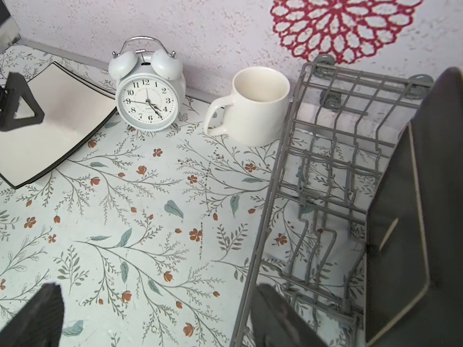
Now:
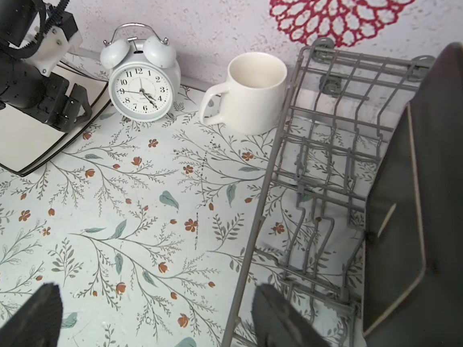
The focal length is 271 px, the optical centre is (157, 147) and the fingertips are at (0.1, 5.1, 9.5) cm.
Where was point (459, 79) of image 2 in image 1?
[457, 100]
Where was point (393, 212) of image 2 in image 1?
[396, 227]
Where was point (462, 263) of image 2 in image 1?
out of view
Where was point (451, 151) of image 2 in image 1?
[452, 170]
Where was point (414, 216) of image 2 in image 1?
[417, 231]
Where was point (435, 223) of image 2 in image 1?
[438, 239]
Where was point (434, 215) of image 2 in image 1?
[437, 231]
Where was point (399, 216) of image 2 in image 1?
[401, 230]
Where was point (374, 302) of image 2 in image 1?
[377, 314]
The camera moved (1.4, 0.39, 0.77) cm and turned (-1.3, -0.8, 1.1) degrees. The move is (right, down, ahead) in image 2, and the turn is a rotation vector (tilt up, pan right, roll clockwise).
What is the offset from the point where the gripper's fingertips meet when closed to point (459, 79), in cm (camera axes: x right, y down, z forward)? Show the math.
Same point in image 1: (457, 100)
Lens distortion: small, but non-square pixels can throw off triangulation
Estimated depth ≈ 17.2 cm
Right of the camera ≈ 19.2 cm
Down from the camera ≈ -4.0 cm
Offset = (right, down, depth) − fingertips = (19.2, -4.0, 17.2) − (0.1, 5.1, 9.5) = (19.1, -9.1, 7.7) cm
Between the fingers? no
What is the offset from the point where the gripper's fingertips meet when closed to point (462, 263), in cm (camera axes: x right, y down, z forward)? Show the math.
Same point in image 1: out of view, so can't triangulate
Estimated depth ≈ 12.7 cm
Right of the camera ≈ 14.3 cm
Down from the camera ≈ 5.1 cm
Offset = (right, down, depth) − fingertips = (14.3, 5.1, 12.7) − (0.1, 5.1, 9.5) = (14.2, 0.0, 3.2) cm
Between the fingers? no
